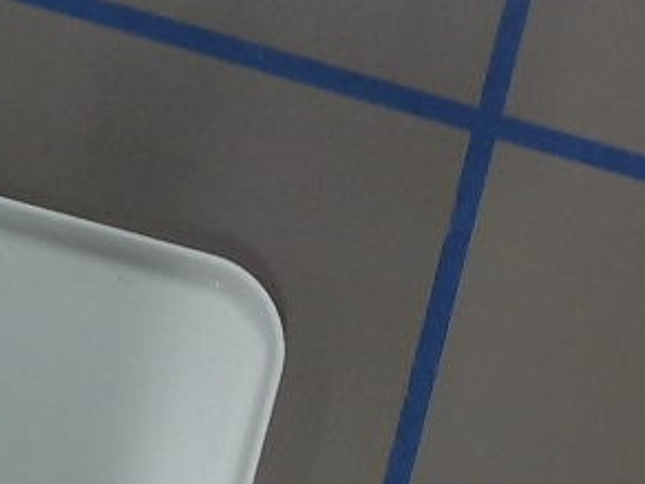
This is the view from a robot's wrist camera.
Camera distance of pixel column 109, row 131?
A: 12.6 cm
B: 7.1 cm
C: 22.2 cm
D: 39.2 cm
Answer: D
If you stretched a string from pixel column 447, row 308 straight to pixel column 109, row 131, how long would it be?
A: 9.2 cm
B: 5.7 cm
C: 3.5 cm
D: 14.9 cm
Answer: D
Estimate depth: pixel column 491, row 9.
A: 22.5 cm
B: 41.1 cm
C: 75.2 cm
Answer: B
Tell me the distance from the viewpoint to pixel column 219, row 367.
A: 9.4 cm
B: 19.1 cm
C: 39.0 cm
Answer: C
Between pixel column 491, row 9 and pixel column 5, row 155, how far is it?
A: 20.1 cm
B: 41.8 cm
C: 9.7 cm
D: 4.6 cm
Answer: A
